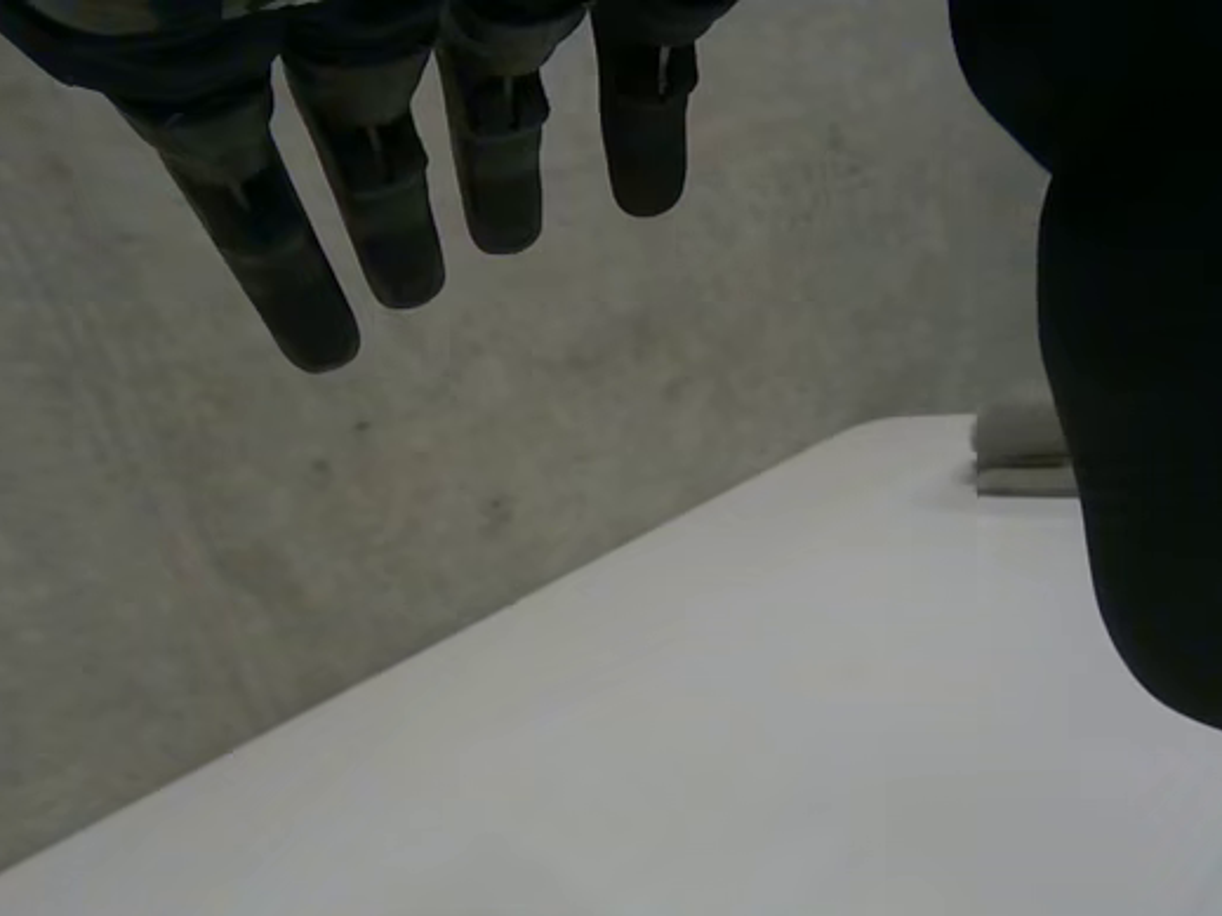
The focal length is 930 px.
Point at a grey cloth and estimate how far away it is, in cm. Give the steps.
Location: (1020, 443)
Edge pixels: (1019, 402), (1025, 496)
Apparent size = sqrt((1025 - 1019)**2 + (496 - 402)**2) = 94 px
Real size ~ 6.4 cm
Distance = focal length * real size / apparent size = 930 * 6.4 / 94 = 63.3 cm
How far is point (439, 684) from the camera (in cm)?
61.4
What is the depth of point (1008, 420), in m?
0.628
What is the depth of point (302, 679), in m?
0.640
